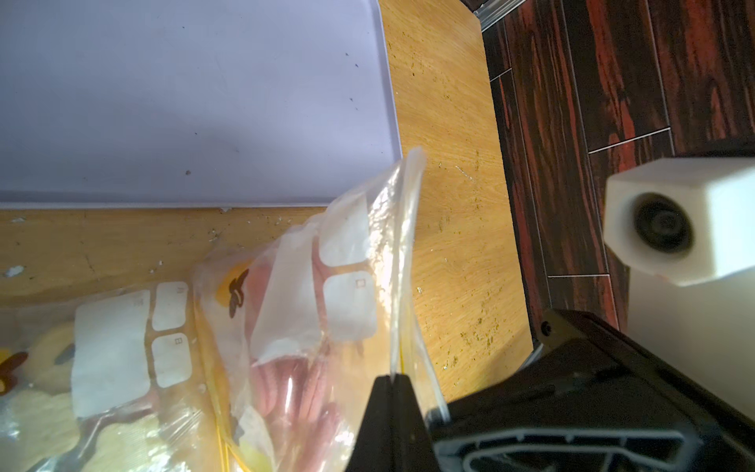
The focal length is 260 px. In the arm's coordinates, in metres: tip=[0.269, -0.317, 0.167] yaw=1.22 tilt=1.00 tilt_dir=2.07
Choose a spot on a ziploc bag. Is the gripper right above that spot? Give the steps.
Ziploc bag: at (106, 404)
Where the gripper would land: (243, 343)
Gap right in the picture ≈ -0.070 m
Gap up in the picture ≈ -0.019 m
Picture right, in the arm's axes = (cos(yaw), sin(yaw)) = (cos(1.22), sin(1.22)) = (0.344, 0.939)
Picture up, in the arm's axes = (-sin(yaw), cos(yaw)) = (-0.939, 0.344)
Move = gap right × picture right + gap up × picture up = -0.070 × (0.344, 0.939) + (-0.019) × (-0.939, 0.344) = (-0.006, -0.072) m
Target = tip + move = (0.269, -0.317) + (-0.006, -0.072) = (0.263, -0.389) m
Distance to move = √((-0.006)² + (-0.072)²) = 0.072 m
Lined up (within 0.02 m)? 0.072 ≥ 0.02, so no
